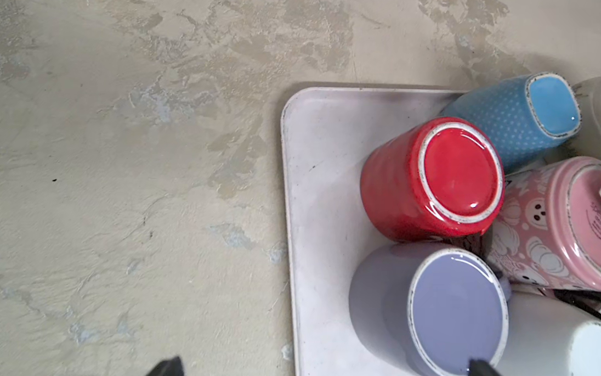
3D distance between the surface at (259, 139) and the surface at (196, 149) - 5.2cm
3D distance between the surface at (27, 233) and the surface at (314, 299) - 21.0cm
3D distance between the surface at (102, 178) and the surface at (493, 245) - 30.5cm
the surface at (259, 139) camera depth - 32.2cm
